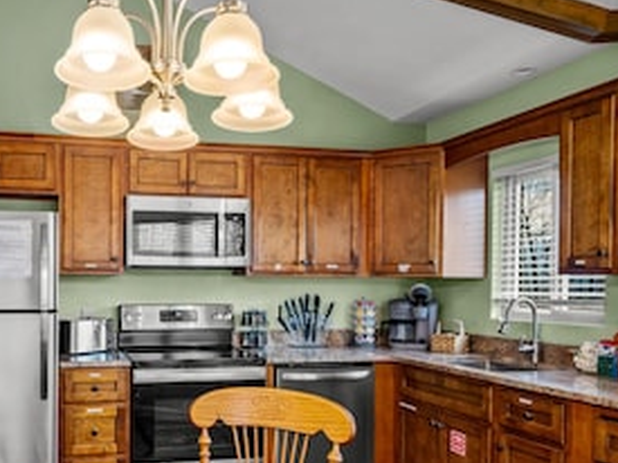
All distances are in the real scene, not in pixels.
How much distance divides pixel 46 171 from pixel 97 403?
144 centimetres

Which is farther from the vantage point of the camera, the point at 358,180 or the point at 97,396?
the point at 358,180

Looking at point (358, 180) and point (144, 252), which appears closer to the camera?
point (144, 252)

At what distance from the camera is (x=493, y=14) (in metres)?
3.30

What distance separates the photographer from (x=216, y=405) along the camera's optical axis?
1.95 m

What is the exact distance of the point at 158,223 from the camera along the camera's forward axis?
3.62 m

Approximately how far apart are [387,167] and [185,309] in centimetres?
164

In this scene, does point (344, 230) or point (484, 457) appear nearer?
point (484, 457)

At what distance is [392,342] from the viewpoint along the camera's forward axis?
4272 mm

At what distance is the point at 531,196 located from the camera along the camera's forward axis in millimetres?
4005

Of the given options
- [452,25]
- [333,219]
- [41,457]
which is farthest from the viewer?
[333,219]

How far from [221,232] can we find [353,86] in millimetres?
1414

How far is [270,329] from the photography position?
4162 millimetres

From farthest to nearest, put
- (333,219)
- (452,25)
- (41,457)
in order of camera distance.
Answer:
1. (333,219)
2. (452,25)
3. (41,457)

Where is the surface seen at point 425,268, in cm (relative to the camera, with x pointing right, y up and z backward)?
(68, -26, -408)

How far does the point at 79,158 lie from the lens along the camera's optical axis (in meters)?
3.47

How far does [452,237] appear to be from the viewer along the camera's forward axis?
4.19 metres

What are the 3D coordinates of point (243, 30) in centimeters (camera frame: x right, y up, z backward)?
(-17, 45, -141)

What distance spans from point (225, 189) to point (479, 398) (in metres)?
1.89

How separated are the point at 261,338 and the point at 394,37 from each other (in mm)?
2001

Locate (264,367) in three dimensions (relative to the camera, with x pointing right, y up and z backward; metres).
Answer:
(-0.28, -0.81, -3.45)

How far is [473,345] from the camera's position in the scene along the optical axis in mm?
4138

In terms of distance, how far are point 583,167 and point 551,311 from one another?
3.08 ft
